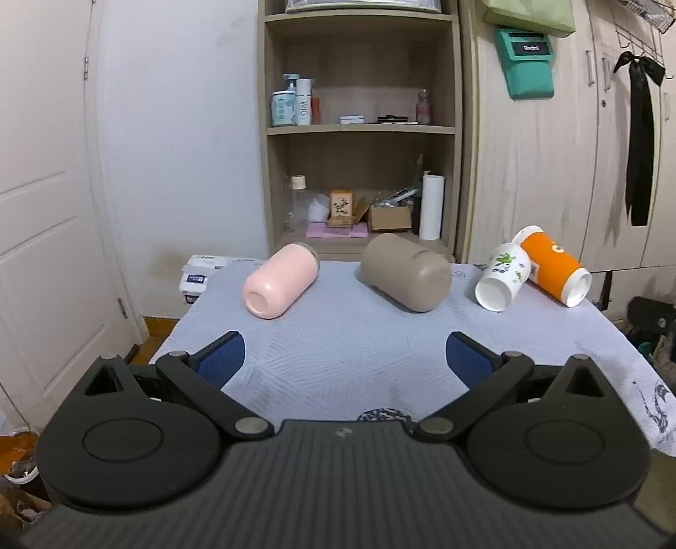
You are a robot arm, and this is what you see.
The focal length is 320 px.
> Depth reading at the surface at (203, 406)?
65 millimetres
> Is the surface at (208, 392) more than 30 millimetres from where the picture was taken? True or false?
true
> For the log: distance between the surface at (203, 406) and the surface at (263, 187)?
751 millimetres
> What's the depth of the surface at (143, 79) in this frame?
928 millimetres
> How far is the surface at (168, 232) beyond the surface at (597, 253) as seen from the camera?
472 millimetres
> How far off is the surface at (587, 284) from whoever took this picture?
361 millimetres
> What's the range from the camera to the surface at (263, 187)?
764 millimetres
